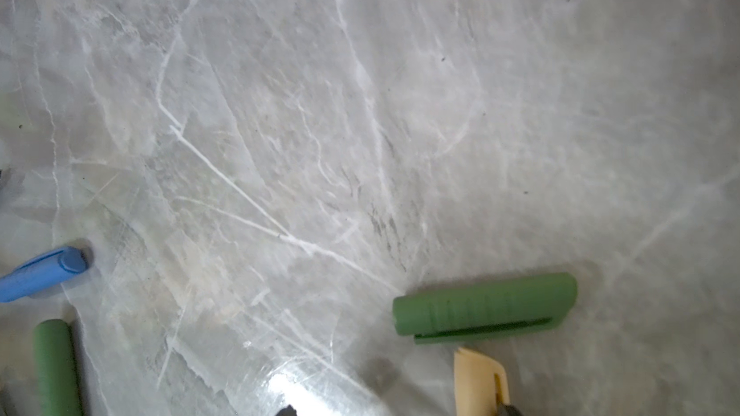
In a vertically flipped version of this photo, is the green cap at 483,306 on the left or right? right
To put the green cap at 483,306 at the image centre by turning the camera, should the camera turn left or right? right
